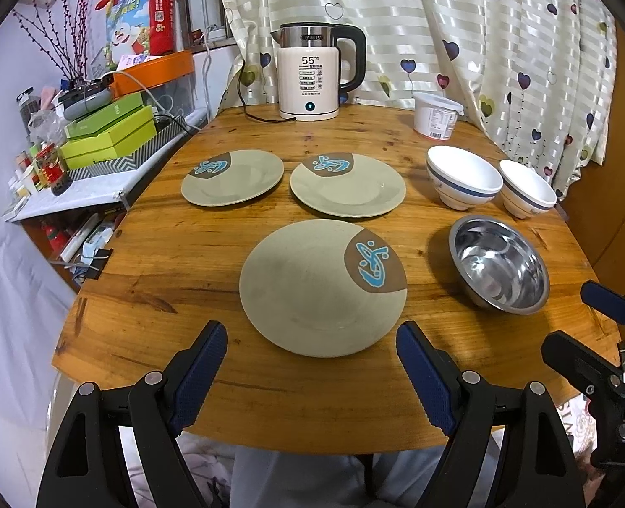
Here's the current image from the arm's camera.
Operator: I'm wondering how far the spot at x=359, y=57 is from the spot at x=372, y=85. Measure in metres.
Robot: In the real scene, the spot at x=372, y=85 and the spot at x=359, y=57 are separated by 0.156 m, point to point.
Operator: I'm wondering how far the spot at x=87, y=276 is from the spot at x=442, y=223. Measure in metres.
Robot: In the real scene, the spot at x=442, y=223 and the spot at x=87, y=276 are separated by 0.465 m, point to point.
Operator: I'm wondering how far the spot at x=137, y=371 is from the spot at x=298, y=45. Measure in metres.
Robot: In the real scene, the spot at x=298, y=45 and the spot at x=137, y=371 are separated by 0.608 m, point to point.
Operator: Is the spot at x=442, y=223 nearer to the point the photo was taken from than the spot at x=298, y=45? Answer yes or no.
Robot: yes
